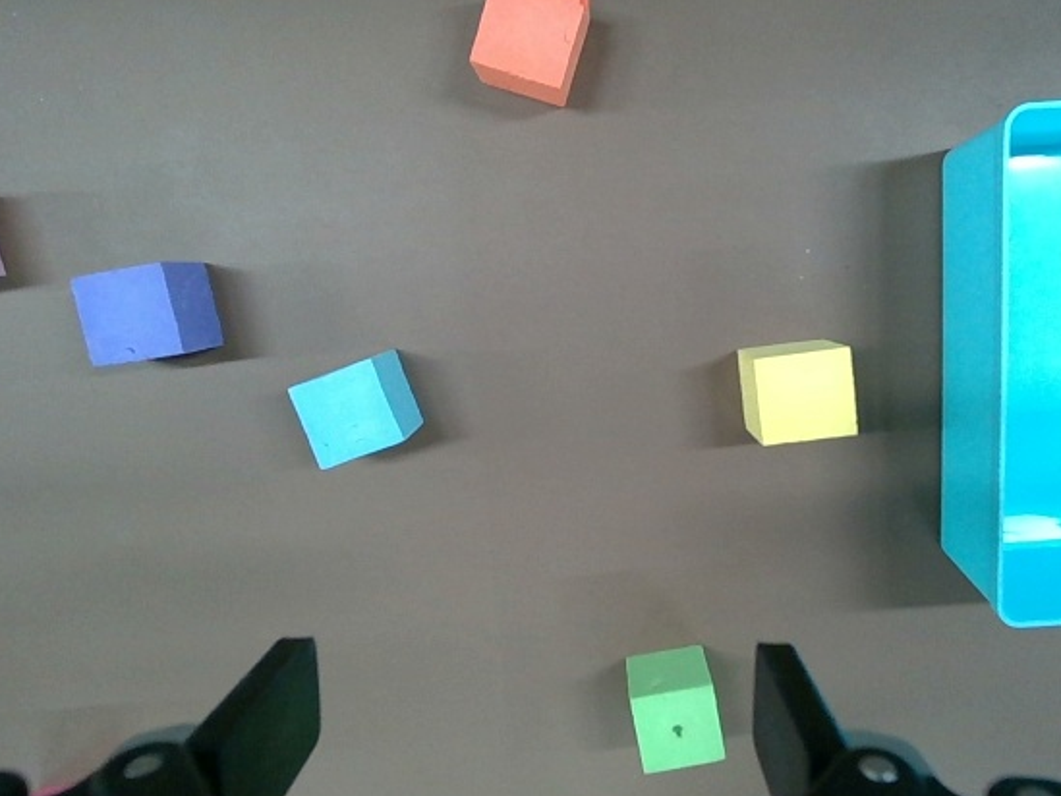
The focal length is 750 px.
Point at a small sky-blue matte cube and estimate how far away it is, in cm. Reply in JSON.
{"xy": [358, 412], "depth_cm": 49.1}
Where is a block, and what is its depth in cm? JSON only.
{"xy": [534, 18], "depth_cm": 45.7}
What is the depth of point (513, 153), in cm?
52.2
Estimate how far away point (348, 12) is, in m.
0.508
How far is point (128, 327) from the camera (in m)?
0.487
